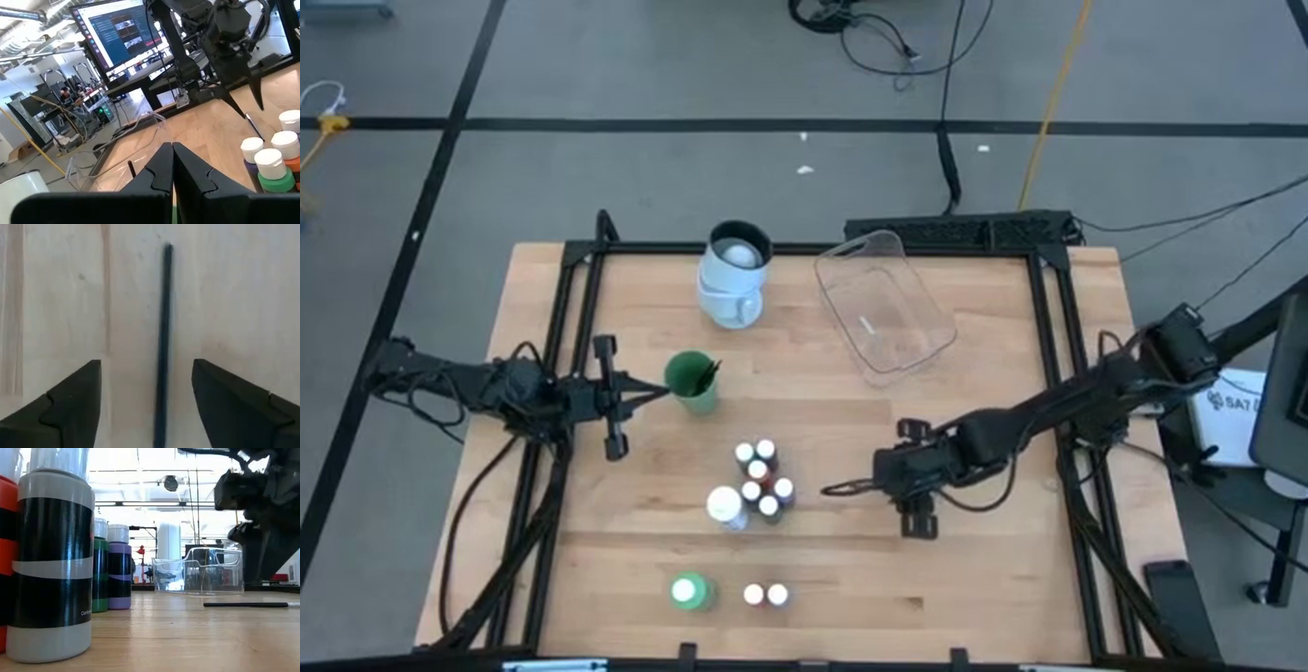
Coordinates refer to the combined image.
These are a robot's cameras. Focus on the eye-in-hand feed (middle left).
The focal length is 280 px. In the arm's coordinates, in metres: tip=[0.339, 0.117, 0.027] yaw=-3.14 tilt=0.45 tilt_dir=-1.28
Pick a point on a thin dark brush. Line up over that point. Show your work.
Thin dark brush: at (164, 322)
Going straight down, the gripper lands at: (148, 364)
Gap right in the image ≈ 0.008 m
Gap up in the image ≈ 0.021 m
Image right, in the arm's axes = (cos(yaw), sin(yaw)) = (cos(-3.14), sin(-3.14)) = (-1.000, -0.002)
Image up, in the arm's axes = (-sin(yaw), cos(yaw)) = (0.002, -1.000)
Move = gap right × image right + gap up × image up = 0.008 × (-1.000, -0.002) + 0.021 × (0.002, -1.000) = (-0.008, -0.021) m
Target = tip + move = (0.339, 0.117) + (-0.008, -0.021) = (0.331, 0.096) m
Length of the move = √((-0.008)² + (-0.021)²) = 0.022 m
Lined up before moving (within 0.02 m)? 0.022 ≥ 0.02, so no
